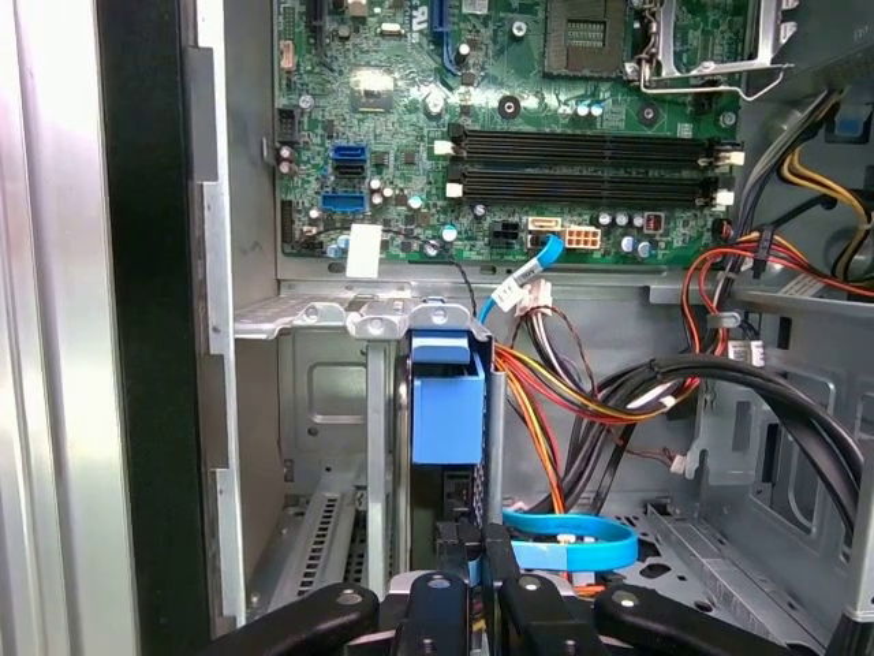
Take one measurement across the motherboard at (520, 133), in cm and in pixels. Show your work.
Real size ≈ 24.3 cm
Edge pixels: (276, 133), (734, 133)
Size in the image = 734 − 276 = 458 px
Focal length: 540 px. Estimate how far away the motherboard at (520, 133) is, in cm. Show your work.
Depth = focal length × real size ÷ size in the image = 540 × 24.3 ÷ 458 = 28.7 cm
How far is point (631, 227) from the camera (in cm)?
29.2
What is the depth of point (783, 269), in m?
0.277
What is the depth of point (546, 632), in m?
0.089
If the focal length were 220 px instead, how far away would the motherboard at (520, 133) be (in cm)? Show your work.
Depth = focal length × real size ÷ size in the image = 220 × 24.3 ÷ 458 = 11.7 cm
